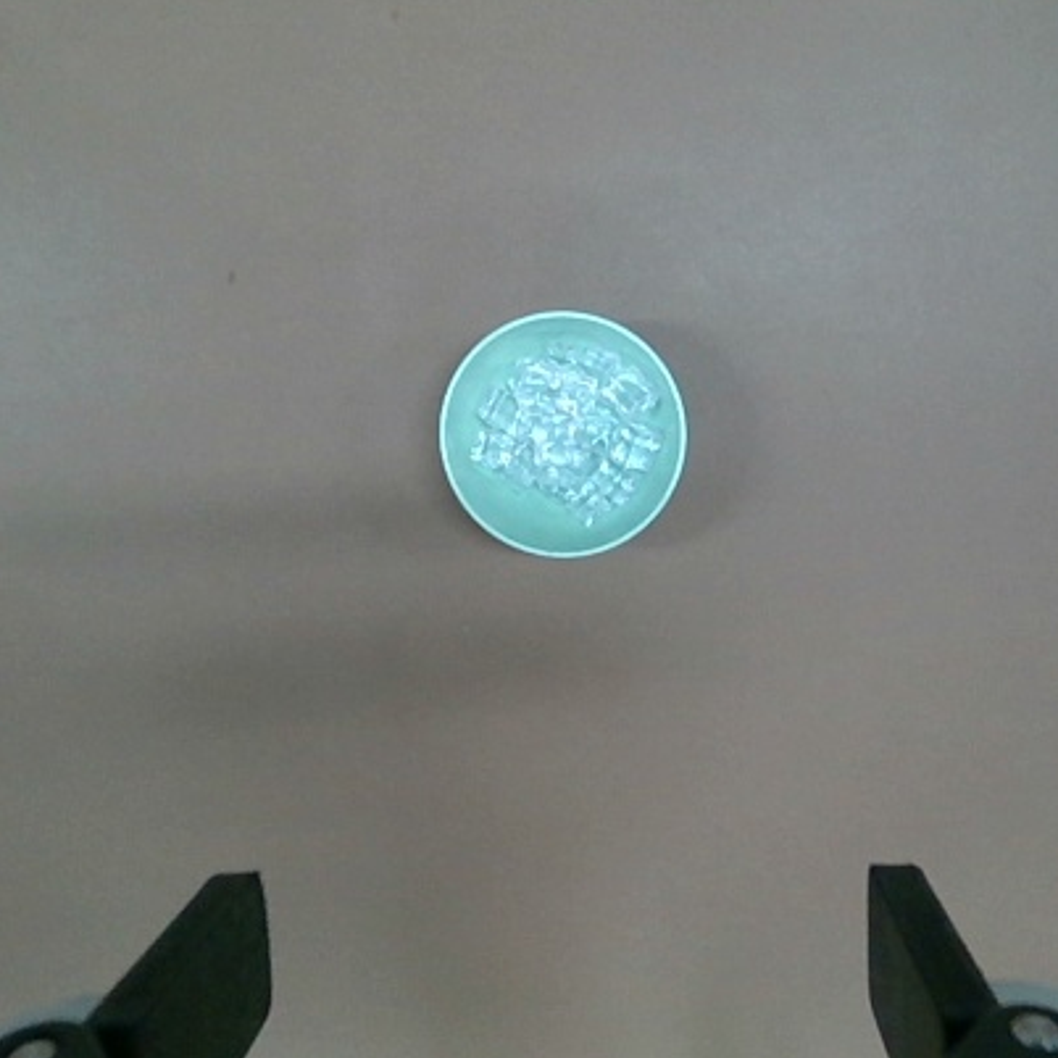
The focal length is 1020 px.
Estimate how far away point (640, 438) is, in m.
0.58
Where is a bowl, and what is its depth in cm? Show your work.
Position in the image: (467, 467)
Opposite edges: (442, 465), (682, 405)
Apparent size = √((682 − 442)² + (465 − 405)²) = 247 px
True size ≈ 13.8 cm
Distance = focal length × true size ÷ apparent size = 1020 × 13.8 ÷ 247 = 57.0 cm
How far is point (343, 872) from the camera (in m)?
0.66
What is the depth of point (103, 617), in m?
0.63
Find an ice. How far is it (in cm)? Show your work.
Position in the image: (569, 430)
Opposite edges: (501, 384), (651, 467)
Apparent size = √((651 − 501)² + (467 − 384)²) = 171 px
True size ≈ 9.7 cm
Distance = focal length × true size ÷ apparent size = 1020 × 9.7 ÷ 171 = 57.9 cm
